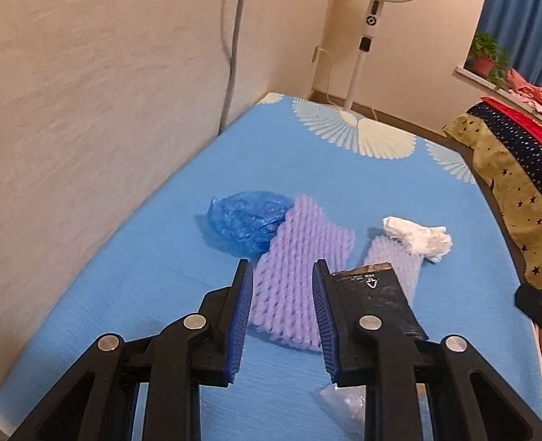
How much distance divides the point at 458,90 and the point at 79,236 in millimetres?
1745

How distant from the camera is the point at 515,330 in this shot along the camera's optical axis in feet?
0.725

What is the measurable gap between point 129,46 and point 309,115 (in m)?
0.416

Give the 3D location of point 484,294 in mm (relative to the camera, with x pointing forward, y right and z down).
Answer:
(263, 248, 93)

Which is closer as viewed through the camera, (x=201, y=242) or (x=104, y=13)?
(x=104, y=13)

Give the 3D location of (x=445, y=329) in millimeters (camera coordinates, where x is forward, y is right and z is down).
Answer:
(226, 165, 109)

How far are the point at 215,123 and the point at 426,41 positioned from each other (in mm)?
1394

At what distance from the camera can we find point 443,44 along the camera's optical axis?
1.103 metres

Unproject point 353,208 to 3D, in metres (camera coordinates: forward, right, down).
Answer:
(0.341, 0.100, -0.013)

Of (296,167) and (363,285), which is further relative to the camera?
(296,167)

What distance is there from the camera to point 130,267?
21.9 cm

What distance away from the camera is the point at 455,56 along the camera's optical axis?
1.121 meters

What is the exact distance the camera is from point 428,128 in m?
1.434

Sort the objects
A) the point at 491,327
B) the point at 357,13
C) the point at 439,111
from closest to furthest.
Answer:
the point at 491,327 → the point at 357,13 → the point at 439,111

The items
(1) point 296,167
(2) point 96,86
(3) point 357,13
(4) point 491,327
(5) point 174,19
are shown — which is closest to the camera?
(2) point 96,86

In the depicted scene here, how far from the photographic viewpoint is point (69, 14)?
98 millimetres

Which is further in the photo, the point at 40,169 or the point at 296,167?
the point at 296,167

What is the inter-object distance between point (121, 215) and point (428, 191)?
423mm

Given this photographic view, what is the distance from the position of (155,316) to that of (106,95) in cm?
16.3

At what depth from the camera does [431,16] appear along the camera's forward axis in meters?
1.022

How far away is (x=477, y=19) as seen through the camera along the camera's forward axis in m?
0.940

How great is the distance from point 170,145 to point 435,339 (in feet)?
1.064

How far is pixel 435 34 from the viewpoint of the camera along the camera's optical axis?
3.552 feet
